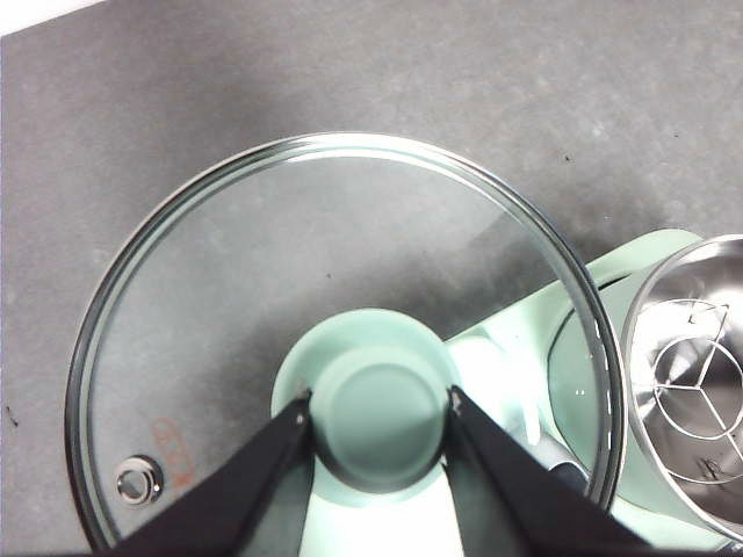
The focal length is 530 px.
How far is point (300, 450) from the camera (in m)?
0.10
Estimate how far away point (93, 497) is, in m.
0.14
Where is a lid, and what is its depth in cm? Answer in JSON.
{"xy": [236, 284], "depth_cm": 39.0}
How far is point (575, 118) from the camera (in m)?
0.45
